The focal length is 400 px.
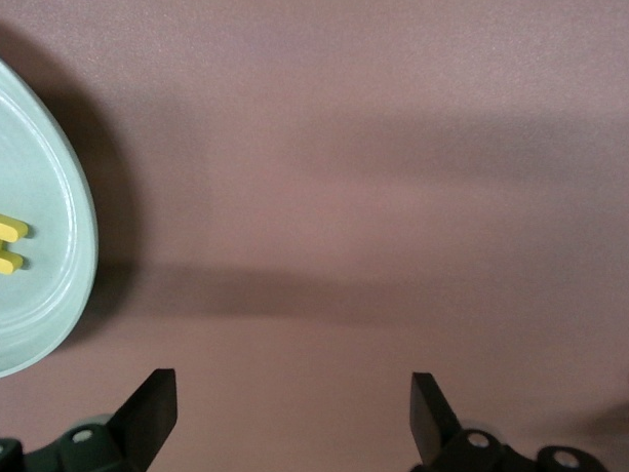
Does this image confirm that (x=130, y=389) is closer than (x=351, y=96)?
No

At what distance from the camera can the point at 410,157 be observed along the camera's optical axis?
0.689 feet

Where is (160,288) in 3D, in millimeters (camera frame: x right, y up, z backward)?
(-90, -31, -234)

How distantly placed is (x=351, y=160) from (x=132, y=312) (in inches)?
6.19

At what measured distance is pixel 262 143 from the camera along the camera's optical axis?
0.21 m

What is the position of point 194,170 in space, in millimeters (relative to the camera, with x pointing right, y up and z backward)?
(-63, 34, -211)

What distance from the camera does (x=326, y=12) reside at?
187 mm

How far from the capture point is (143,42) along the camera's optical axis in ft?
0.62

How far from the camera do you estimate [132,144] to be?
205 millimetres

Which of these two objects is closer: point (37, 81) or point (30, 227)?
point (37, 81)

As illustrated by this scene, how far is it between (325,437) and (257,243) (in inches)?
5.97

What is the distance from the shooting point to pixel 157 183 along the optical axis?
21.2 centimetres

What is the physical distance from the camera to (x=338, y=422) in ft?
0.89

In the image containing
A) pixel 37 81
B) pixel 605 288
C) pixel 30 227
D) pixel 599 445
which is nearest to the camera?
pixel 37 81

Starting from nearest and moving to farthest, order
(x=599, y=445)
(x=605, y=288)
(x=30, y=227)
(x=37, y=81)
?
1. (x=37, y=81)
2. (x=30, y=227)
3. (x=605, y=288)
4. (x=599, y=445)

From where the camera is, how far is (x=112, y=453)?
3.73 inches

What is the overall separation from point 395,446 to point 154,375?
20.7cm

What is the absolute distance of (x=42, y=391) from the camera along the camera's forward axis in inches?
10.18

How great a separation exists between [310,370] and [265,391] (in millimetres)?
34

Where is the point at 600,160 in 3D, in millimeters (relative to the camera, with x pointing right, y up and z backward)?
(155, 41, -212)

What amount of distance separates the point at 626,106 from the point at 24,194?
0.32 metres

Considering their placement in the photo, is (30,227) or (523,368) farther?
(523,368)

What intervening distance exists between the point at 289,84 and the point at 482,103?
9.8 centimetres
